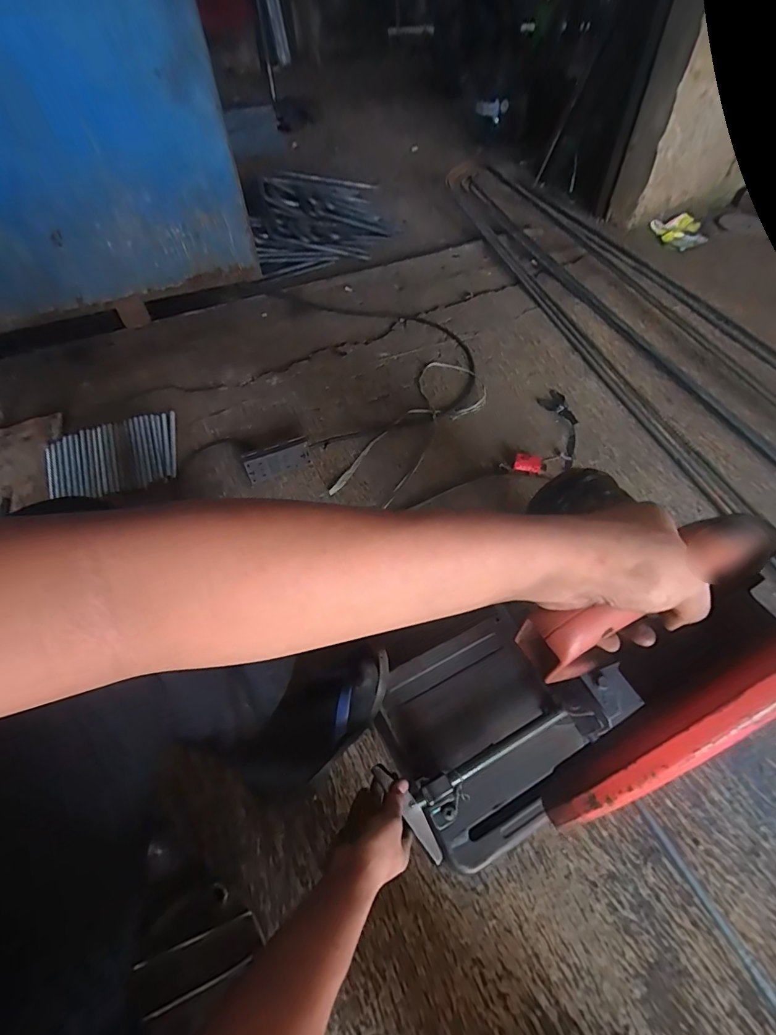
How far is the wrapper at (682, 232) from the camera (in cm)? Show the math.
Endpoints: (652, 233), (700, 222)
Physical span ≈ 16.0 cm
Apparent span = √((700 − 652)² + (233 − 222)²) = 49 px
Focal length ≈ 440 px
Depth = focal length × physical span ÷ apparent span = 440 × 16.0 ÷ 49 = 143.7 cm
